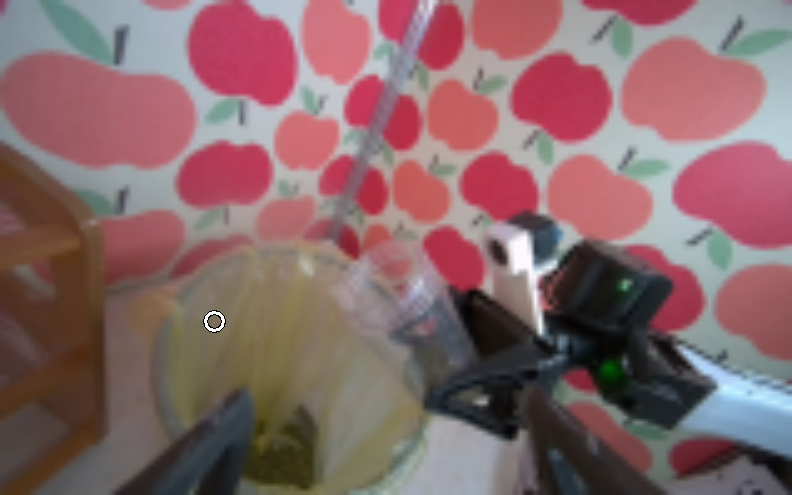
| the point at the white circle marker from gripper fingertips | 22.3 centimeters |
